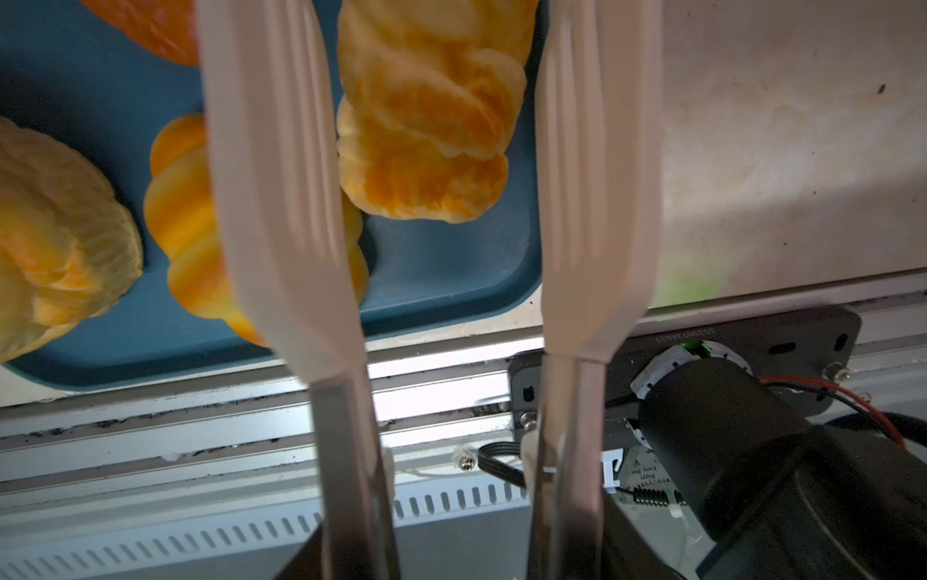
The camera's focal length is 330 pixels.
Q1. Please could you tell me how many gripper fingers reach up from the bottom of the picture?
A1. There are two gripper fingers.

Q2. I need the approach-axis distance from the fingertips to the twisted pastry seen at (427, 125). Reply in plain English.
A2. Roughly 4.0 centimeters ahead of the tips.

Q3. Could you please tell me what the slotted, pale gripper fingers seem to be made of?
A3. Light-coloured plastic

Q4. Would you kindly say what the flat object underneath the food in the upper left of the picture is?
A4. It is a blue-teal tray with rounded corners.

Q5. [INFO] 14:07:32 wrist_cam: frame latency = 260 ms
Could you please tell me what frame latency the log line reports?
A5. 260 ms

